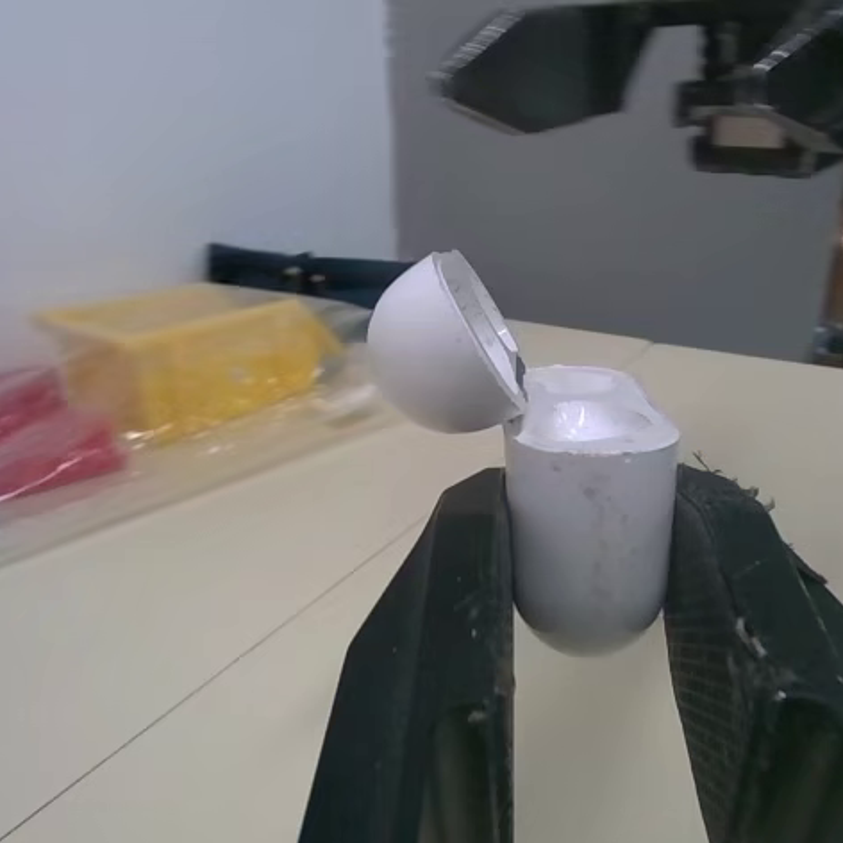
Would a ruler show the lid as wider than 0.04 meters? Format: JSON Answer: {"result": false}
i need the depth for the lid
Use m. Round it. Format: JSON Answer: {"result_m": 0.08}
